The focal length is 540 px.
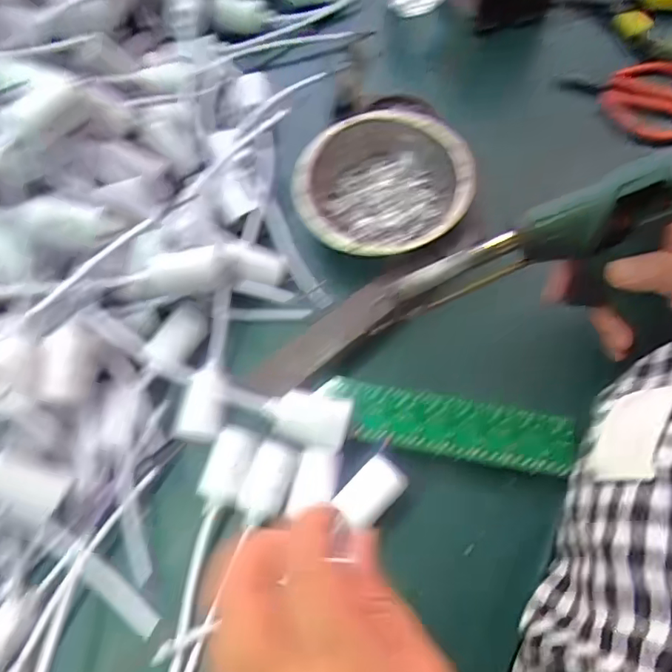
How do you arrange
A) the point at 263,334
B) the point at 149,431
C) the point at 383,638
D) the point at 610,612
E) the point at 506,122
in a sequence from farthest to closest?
the point at 506,122 > the point at 263,334 > the point at 149,431 > the point at 610,612 > the point at 383,638

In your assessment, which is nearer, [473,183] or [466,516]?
[466,516]

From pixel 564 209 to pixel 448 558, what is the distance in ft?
0.730

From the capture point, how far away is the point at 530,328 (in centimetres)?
39.1

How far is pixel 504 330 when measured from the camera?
39.4cm

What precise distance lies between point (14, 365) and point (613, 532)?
0.334 metres

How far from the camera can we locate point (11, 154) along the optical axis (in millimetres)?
334

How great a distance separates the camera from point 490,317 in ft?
1.270

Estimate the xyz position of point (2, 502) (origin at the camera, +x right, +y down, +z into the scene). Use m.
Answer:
(-0.194, 0.097, 0.315)

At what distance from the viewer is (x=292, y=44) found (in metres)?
0.480

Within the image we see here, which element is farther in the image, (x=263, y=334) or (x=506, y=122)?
(x=506, y=122)

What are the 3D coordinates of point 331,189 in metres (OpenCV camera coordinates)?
(-0.004, -0.117, 0.433)

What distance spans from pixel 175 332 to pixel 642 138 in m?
0.392

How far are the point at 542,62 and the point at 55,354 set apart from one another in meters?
0.466

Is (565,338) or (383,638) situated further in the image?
(565,338)

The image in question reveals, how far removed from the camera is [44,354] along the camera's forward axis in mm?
333

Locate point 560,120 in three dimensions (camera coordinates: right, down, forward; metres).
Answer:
(0.227, -0.218, 0.548)

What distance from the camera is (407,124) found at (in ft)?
1.355

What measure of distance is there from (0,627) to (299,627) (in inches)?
10.12

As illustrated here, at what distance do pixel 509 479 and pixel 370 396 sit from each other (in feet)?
0.341

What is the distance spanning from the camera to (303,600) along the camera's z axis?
181 millimetres

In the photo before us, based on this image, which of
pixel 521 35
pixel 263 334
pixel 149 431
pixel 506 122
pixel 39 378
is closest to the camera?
pixel 39 378

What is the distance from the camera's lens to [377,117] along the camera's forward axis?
0.419 m
